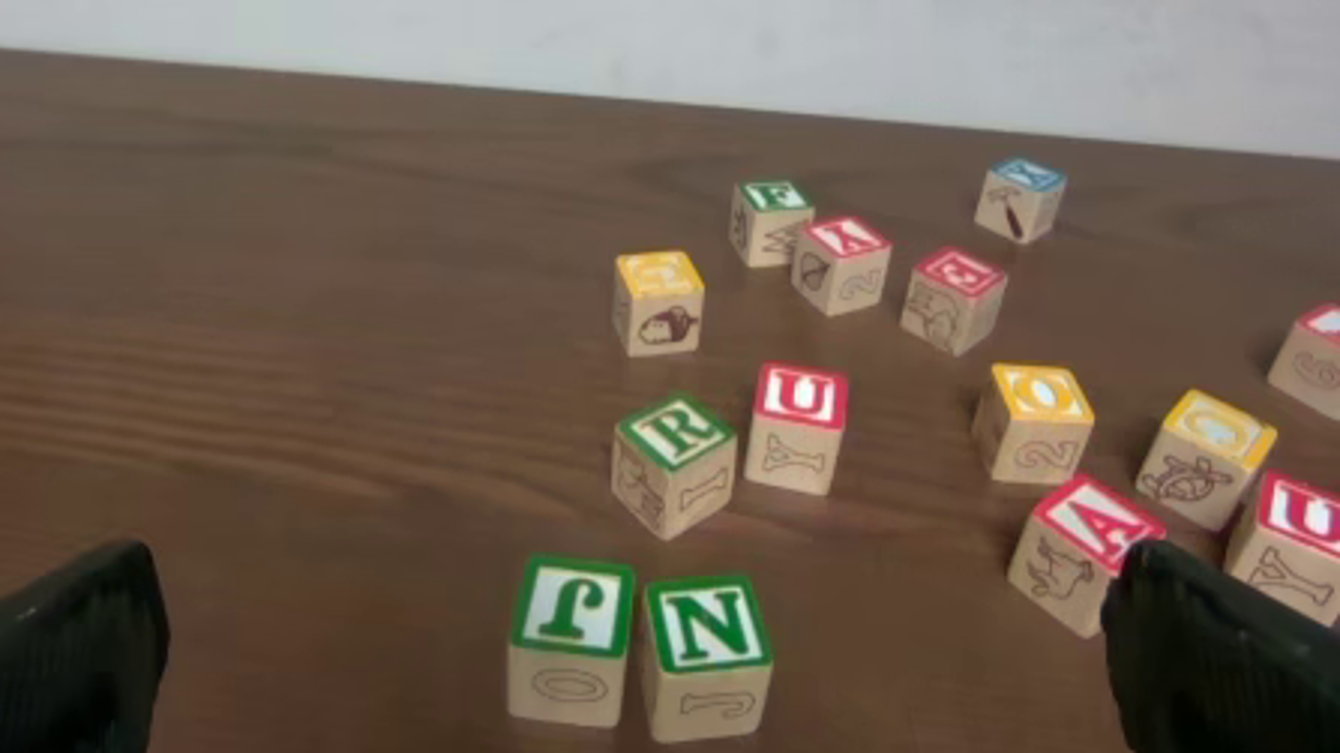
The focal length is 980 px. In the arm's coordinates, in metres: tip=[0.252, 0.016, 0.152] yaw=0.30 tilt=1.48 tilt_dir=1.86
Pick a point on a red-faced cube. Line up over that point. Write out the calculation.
Red-faced cube: pixel (795, 433)
Where the gripper would land: below the picture
Offset right in the picture ≈ 0.066 m
Offset up in the picture ≈ 0.183 m
Picture right, in the arm's axes = (cos(yaw), sin(yaw)) = (cos(0.30), sin(0.30)) = (0.955, 0.296)
Picture up, in the arm's axes = (-sin(yaw), cos(yaw)) = (-0.296, 0.955)
Move = offset right * picture right + offset up * picture up = 0.066 * (0.955, 0.296) + 0.183 * (-0.296, 0.955) = (0.009, 0.194) m
Target = tip + move = (0.252, 0.016) + (0.009, 0.194) = (0.261, 0.210) m
Distance to move = sqrt(0.009^2 + 0.194^2) = 0.194 m
Lined up before moving (within 0.02 m)? 0.194 >= 0.02, so no
